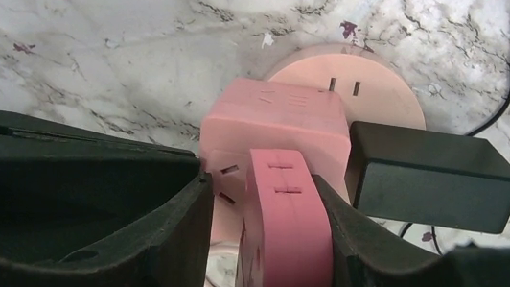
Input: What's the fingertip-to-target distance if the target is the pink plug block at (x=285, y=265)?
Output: Right now, the pink plug block at (x=285, y=265) is 5.7 cm from the gripper tips.
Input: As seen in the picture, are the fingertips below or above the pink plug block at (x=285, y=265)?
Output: In the picture, the fingertips are above the pink plug block at (x=285, y=265).
